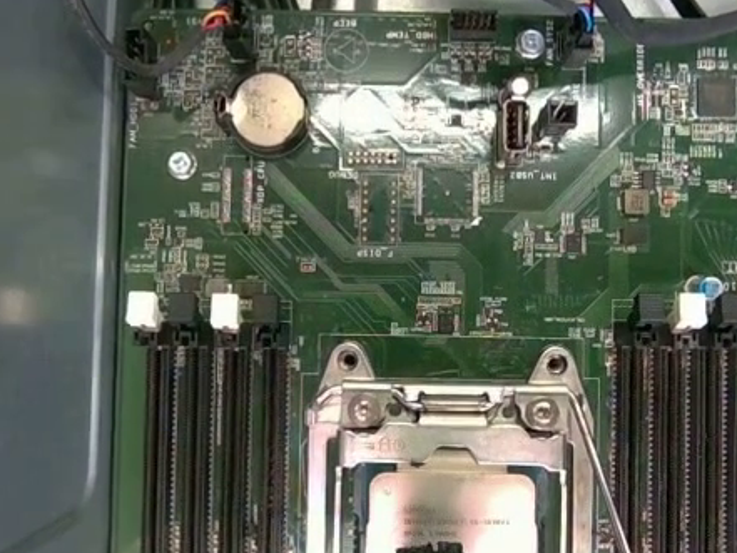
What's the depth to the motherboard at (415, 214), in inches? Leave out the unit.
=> 7.1
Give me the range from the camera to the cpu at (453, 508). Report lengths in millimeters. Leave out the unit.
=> 165
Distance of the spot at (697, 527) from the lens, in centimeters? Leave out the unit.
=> 16.7
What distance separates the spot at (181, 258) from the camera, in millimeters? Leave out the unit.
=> 181
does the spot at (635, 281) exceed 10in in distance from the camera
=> no
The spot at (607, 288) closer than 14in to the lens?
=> yes
